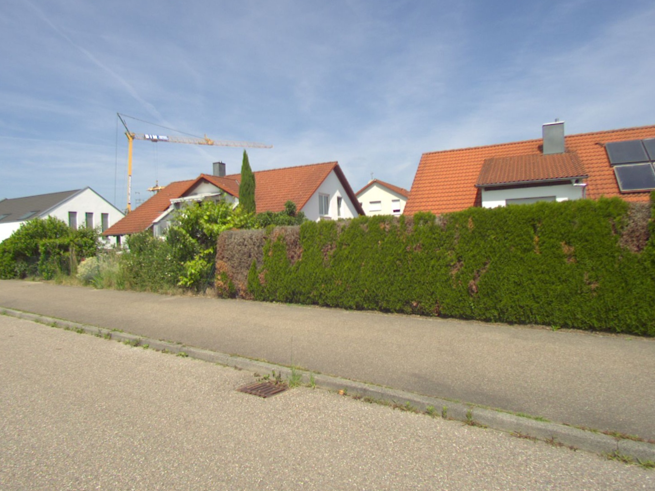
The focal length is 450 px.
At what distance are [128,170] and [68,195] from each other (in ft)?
57.4

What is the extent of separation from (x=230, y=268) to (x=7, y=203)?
41772 millimetres

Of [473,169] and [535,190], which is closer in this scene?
[535,190]

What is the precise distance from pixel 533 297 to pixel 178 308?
6.88 metres

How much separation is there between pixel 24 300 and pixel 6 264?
8939 millimetres

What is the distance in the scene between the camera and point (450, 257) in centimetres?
768

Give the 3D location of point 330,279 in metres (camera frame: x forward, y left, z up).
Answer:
(9.07, -0.04, -0.66)

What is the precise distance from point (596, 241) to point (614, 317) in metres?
1.00

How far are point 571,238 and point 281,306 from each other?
542cm

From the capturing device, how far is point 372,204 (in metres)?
46.0

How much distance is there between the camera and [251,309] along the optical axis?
9240 millimetres

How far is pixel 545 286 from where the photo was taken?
6.93 m

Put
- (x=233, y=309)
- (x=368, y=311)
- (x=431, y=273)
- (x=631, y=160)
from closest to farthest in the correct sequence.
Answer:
1. (x=431, y=273)
2. (x=368, y=311)
3. (x=233, y=309)
4. (x=631, y=160)

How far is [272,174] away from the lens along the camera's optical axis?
2864 cm

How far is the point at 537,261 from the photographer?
698cm

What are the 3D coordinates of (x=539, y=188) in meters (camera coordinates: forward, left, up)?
(17.32, -7.62, 2.01)

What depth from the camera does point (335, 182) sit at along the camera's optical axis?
2828 centimetres

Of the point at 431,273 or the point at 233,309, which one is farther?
the point at 233,309

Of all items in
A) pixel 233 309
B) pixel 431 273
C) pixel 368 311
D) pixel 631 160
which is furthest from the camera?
pixel 631 160

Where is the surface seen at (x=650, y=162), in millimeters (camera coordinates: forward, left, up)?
(18787, -12330, 3114)

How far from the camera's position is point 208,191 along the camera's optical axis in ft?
87.8

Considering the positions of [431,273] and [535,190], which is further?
[535,190]

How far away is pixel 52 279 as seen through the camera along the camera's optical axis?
1772 cm
